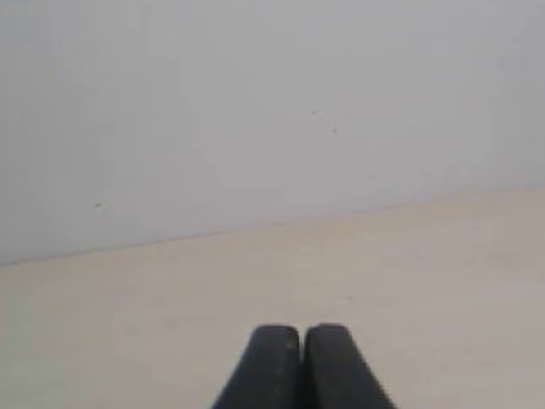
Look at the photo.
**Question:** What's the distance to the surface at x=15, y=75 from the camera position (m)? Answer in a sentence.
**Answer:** It's roughly 0.661 meters from the lens.

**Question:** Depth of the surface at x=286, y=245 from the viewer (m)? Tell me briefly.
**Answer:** Maybe 0.705 meters.

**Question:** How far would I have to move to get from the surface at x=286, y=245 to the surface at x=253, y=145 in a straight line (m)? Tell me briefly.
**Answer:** Looks like 0.090 meters.

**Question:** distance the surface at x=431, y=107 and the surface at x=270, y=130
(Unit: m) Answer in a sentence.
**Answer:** It comes to 0.139 meters.

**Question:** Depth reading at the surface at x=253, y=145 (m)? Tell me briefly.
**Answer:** Depth: 0.701 meters.

